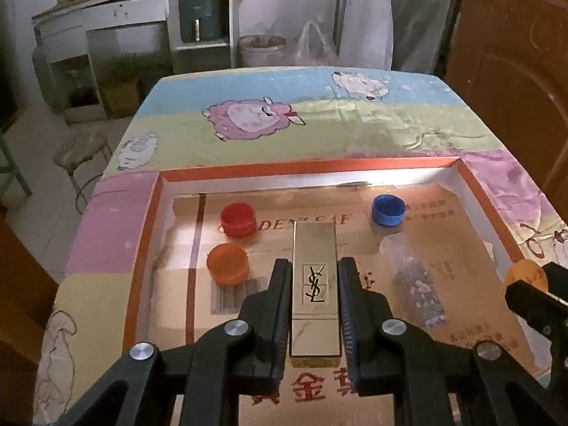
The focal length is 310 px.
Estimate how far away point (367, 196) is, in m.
0.293
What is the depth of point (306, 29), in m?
1.159
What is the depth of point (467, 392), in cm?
6.1
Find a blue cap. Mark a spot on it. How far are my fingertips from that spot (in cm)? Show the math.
Where the fingertips would meet: pixel (315, 268), depth ≈ 13.1 cm
Blue cap: pixel (388, 209), depth ≈ 26.6 cm
Ahead = object depth − fingertip depth = 26.6 − 13.1 = 13.5 cm
Right of the fingertips ≈ 6.3 cm
Down from the fingertips ≈ -1.5 cm
Total distance = √(ahead² + right² + down²) = √(13.5² + 6.3² + (-1.5)²) = 15.0 cm
